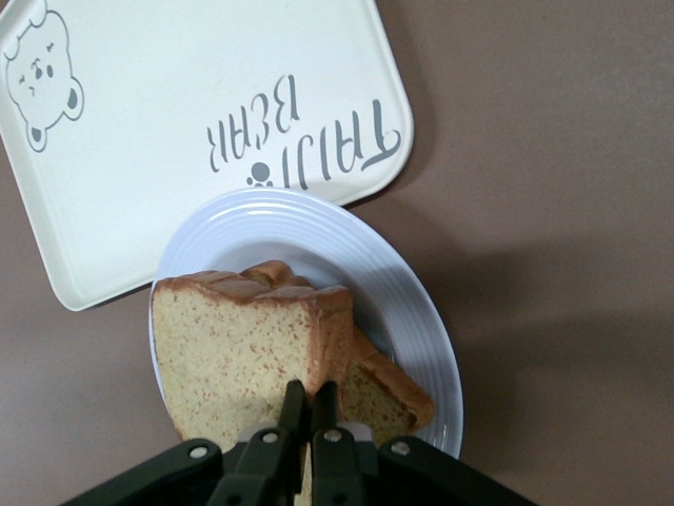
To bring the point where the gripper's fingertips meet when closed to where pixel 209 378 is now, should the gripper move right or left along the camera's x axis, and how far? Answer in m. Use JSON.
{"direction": "left", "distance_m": 0.050}

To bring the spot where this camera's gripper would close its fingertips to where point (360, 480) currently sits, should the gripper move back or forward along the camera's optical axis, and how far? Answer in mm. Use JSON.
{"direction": "back", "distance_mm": 72}

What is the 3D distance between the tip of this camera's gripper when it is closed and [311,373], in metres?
0.021

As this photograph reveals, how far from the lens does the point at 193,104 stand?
10.94 inches

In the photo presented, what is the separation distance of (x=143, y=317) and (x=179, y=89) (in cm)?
18.9

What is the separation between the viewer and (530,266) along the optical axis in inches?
7.64

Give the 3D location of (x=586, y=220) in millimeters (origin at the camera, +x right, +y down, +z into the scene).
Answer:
(110, -15, 180)

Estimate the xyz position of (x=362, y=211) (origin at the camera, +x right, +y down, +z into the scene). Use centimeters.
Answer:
(1.3, -2.4, 23.2)

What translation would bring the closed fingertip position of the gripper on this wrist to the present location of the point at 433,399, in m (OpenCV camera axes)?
(0.055, 0.009, 0.029)

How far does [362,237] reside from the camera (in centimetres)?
19.7

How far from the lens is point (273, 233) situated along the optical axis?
227 millimetres

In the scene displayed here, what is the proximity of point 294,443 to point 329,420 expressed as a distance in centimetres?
1.4

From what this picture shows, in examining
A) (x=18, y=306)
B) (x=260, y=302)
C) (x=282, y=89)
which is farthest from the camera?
(x=18, y=306)

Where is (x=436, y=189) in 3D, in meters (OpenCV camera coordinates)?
(0.050, -0.034, 0.210)

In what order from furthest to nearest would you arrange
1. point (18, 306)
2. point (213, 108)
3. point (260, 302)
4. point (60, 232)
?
point (18, 306), point (60, 232), point (213, 108), point (260, 302)

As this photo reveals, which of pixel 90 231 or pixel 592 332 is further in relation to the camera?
pixel 90 231

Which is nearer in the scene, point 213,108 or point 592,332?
point 592,332

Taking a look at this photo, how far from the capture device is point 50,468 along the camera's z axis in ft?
1.581

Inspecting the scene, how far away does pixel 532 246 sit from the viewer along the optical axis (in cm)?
19.2

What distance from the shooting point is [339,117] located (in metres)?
0.226

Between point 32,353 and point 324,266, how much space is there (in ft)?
1.401

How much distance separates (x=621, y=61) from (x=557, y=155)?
4.2cm

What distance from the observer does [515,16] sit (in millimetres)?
181

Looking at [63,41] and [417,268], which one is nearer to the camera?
[417,268]

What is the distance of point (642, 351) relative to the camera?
178 millimetres

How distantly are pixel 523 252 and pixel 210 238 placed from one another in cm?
17.8

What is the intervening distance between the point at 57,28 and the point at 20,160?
13.7cm
